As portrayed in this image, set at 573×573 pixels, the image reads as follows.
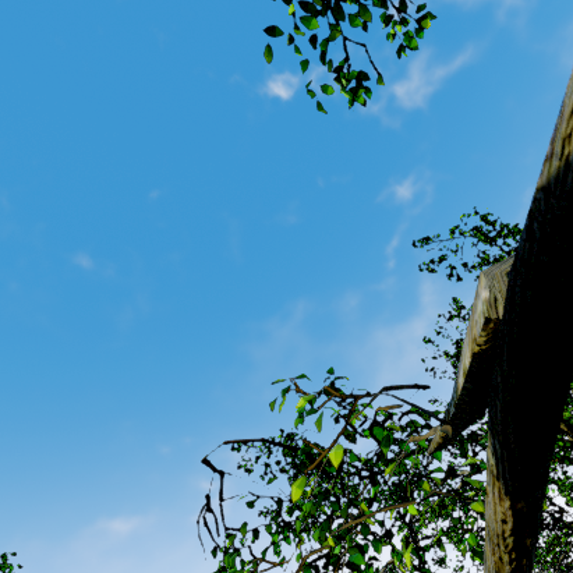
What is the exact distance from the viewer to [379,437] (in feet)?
10.0

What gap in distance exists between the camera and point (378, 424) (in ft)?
11.1

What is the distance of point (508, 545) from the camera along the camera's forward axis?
1083mm

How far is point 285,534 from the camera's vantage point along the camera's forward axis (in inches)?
202

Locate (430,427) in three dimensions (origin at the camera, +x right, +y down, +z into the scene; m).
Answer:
(1.01, 0.99, 3.09)

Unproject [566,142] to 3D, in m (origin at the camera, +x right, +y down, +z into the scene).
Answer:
(0.43, -0.22, 0.70)

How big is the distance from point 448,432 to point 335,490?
1.53 meters

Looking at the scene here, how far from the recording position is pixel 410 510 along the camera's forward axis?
94.4 inches

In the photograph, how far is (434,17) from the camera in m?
4.38

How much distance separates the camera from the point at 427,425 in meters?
3.12

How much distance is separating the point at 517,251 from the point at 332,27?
12.4 feet

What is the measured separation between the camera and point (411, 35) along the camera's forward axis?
15.5 ft

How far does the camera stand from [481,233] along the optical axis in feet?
40.8

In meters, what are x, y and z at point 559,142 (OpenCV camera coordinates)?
(0.43, -0.22, 0.72)

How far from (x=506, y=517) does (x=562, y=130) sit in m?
0.89

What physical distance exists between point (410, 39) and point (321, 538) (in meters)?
4.68
